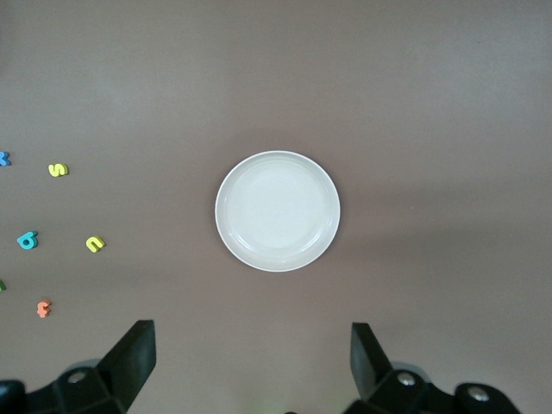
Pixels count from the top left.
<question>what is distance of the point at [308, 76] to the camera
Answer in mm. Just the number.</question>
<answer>505</answer>
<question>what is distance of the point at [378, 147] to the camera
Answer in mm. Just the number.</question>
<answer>528</answer>
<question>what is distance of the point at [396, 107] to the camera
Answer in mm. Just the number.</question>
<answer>514</answer>
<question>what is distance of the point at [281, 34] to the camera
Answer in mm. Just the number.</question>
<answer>492</answer>
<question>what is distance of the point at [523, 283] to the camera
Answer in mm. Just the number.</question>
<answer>576</answer>
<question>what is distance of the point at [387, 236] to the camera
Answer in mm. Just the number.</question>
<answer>560</answer>
